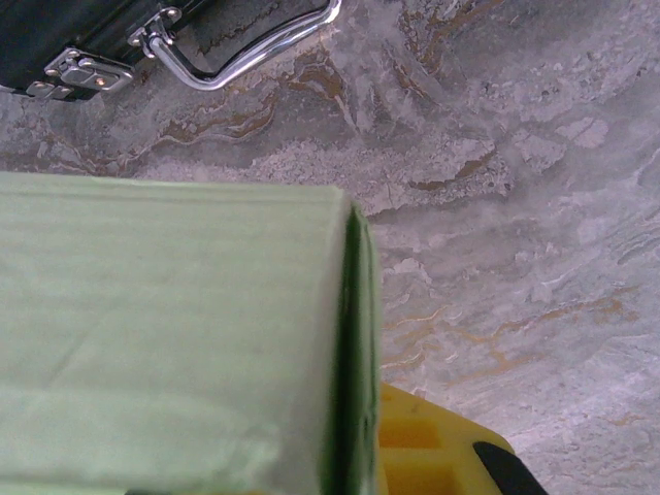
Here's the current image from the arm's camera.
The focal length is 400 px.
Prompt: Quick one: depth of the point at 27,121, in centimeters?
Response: Approximately 30.7 cm.

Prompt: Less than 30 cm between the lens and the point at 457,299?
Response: yes

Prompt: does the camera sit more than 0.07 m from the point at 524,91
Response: yes

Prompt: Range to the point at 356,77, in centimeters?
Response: It's about 19.2 cm away.

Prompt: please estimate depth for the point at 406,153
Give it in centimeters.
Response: It's roughly 18.7 cm from the lens.

